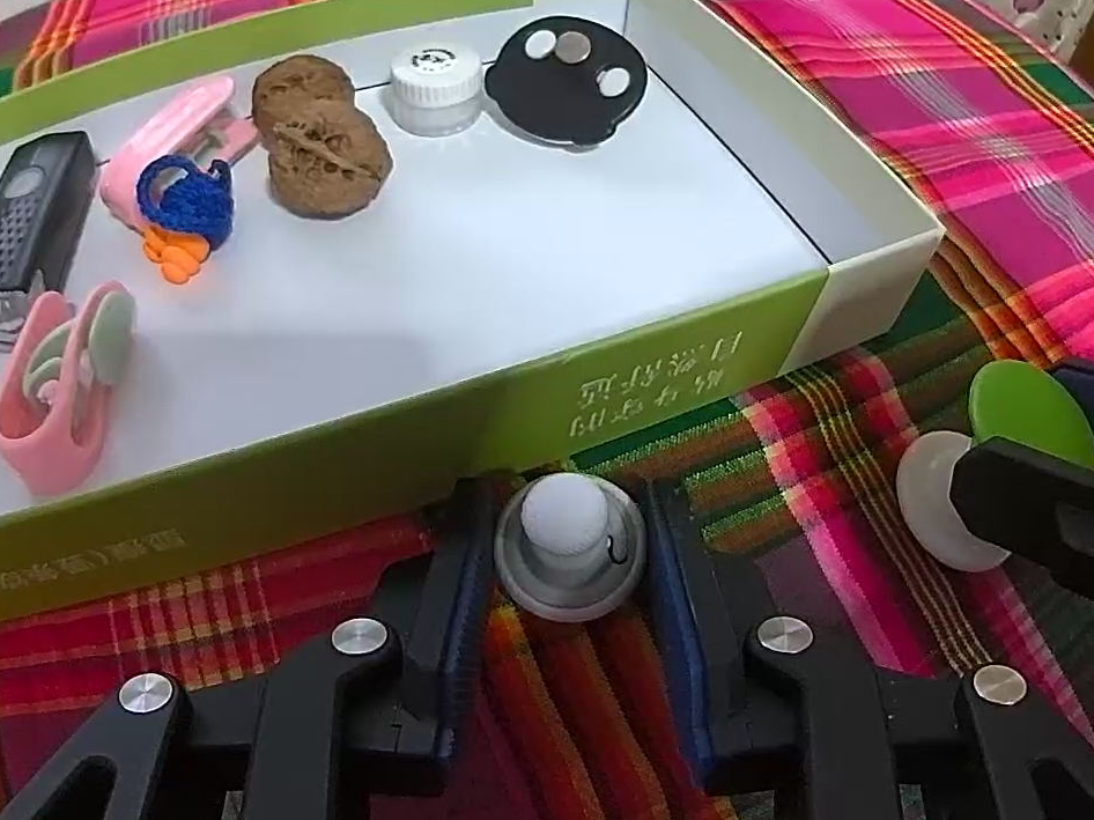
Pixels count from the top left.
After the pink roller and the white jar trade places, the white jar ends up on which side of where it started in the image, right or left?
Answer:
left
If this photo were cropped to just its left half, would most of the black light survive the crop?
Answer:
yes
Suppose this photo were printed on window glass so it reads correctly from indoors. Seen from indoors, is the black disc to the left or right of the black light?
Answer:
right
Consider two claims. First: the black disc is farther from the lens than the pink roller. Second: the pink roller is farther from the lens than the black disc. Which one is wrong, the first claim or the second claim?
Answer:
the second claim
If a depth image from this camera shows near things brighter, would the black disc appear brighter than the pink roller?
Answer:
no
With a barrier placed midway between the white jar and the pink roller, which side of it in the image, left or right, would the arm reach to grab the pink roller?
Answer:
left
